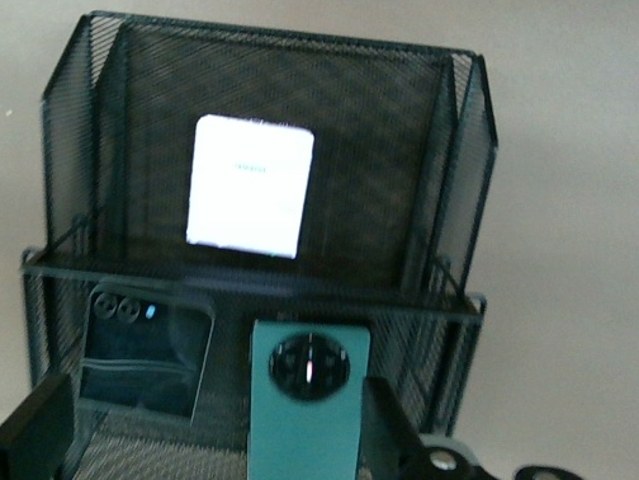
how far do I still have to push forward to be even with the dark-green phone seen at x=308, y=431
Roughly is fine. 12 centimeters
In this wrist-cam shot, is the black phone seen at x=147, y=348 on the left or the right side of the fingers? left
Is the dark-green phone seen at x=308, y=431 positioned to the left or right of the gripper in this frame? right
Let me know the depth of the lilac phone seen at x=249, y=187. Roughly is fine. 40 centimeters
20 centimeters forward along the gripper axis — would that still leave it short of the black phone seen at x=147, y=348? Reply YES or NO. NO
